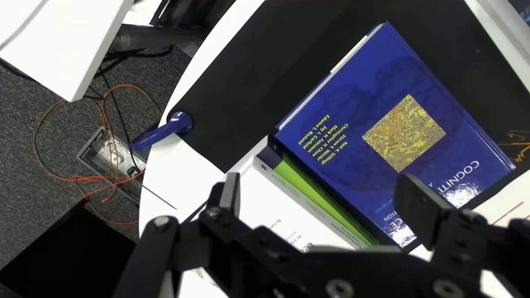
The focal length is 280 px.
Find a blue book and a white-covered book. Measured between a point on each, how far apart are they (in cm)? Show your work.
Blue book: at (360, 104), depth: about 34.5 cm
White-covered book: at (265, 203), depth: about 34.8 cm
Offset in the image plane: about 16.8 cm
Depth offset = 34.8 - 34.5 = 0.3 cm
Distance = sqrt(offset in the image plane^2 + depth offset^2) = sqrt(16.8^2 + 0.3^2) = 16.8 cm
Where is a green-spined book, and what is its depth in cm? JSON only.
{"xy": [316, 200], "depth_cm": 38.8}
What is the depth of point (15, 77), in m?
1.13
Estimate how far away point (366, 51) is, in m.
0.32
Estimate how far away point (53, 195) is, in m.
1.33
